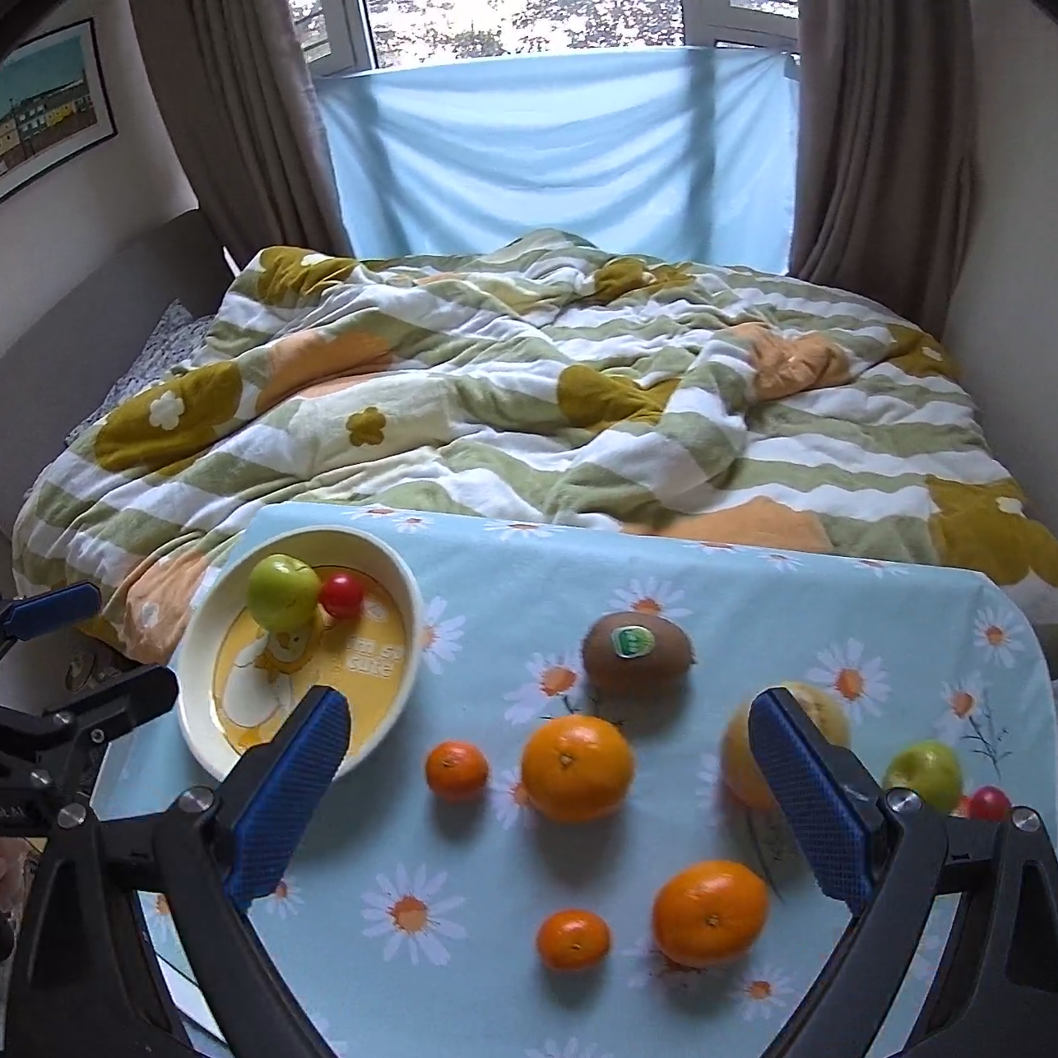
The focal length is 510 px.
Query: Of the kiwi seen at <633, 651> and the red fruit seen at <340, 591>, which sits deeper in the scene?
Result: The red fruit is more distant.
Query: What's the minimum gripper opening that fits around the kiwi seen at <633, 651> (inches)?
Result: I'd estimate 1.8in.
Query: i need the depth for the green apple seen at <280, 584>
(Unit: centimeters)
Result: 30.6cm, roughly.
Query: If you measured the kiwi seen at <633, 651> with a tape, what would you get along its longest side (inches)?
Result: Somewhere around 2.5in.
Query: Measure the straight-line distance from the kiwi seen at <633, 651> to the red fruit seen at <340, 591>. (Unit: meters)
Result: roughly 0.197m
